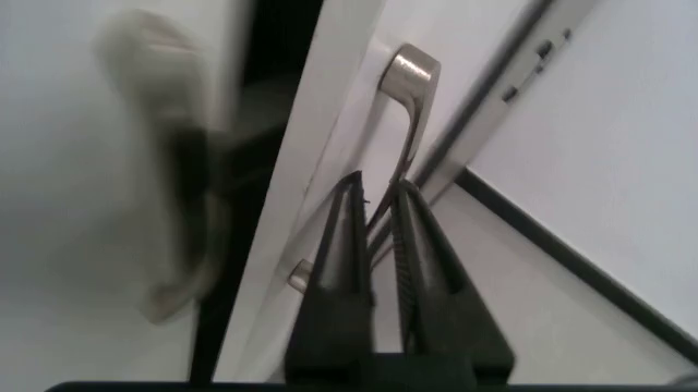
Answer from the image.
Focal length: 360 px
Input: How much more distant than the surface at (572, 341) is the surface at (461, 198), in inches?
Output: 9.6 inches.
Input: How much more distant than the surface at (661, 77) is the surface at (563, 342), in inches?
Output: 6.5 inches.
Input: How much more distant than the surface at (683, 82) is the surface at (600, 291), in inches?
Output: 9.9 inches.
